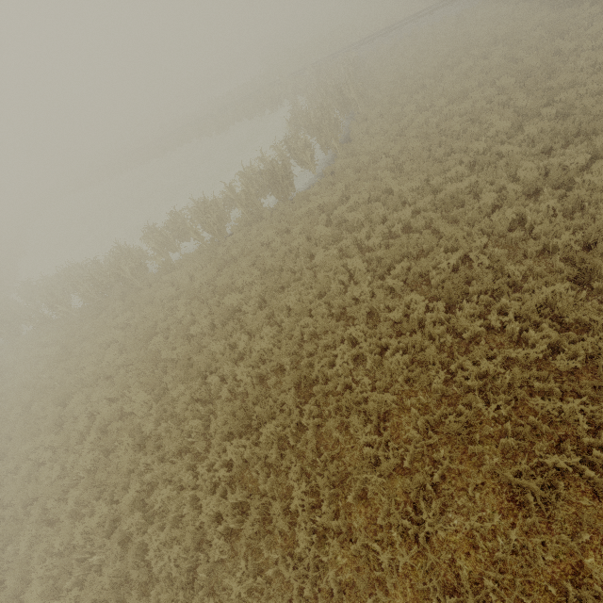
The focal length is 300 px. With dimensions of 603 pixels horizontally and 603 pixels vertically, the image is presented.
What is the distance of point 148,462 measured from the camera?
8.45m

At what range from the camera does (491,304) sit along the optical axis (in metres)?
7.41

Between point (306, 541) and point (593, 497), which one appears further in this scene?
point (306, 541)

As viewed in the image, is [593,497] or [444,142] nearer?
[593,497]

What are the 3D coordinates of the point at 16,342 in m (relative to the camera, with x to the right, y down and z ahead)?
(-16.57, 2.38, 17.53)

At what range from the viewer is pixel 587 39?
12.3 meters

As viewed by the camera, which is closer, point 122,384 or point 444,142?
point 122,384

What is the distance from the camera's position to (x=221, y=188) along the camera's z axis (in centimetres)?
2266

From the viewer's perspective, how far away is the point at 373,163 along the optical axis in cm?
1391

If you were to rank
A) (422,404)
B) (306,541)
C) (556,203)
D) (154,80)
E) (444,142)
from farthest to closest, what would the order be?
(154,80) → (444,142) → (556,203) → (422,404) → (306,541)

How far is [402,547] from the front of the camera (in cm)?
521

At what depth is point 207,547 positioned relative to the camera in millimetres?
6496

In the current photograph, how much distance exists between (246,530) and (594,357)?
26.0 ft

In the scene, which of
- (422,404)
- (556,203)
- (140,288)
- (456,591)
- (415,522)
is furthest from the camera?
(140,288)

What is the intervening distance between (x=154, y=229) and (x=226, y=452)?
14229 mm

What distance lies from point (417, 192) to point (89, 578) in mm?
14679

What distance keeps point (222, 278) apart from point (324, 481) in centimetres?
837

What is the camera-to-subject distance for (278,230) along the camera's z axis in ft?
43.8

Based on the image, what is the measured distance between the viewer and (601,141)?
8.58m

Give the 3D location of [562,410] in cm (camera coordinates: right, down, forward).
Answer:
(475, 198, 550)

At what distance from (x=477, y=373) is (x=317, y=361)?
3.65 meters

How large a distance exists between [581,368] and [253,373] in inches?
297
